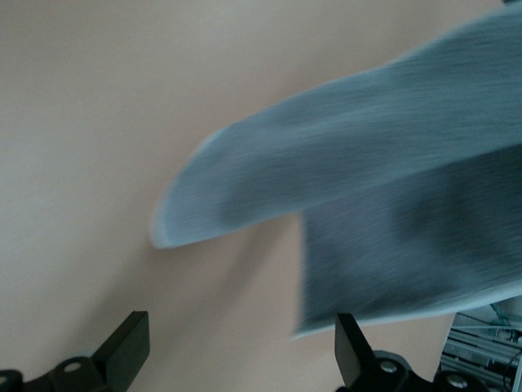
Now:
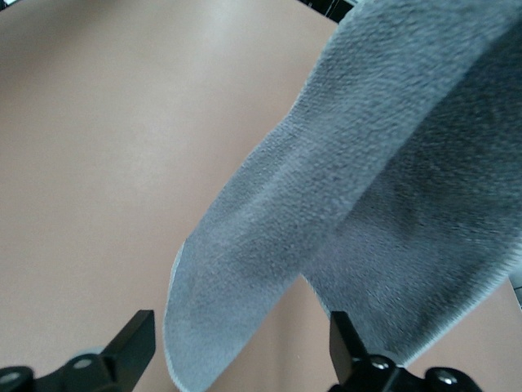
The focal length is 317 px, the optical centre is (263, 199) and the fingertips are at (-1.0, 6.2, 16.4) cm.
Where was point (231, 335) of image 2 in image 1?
[216, 219]
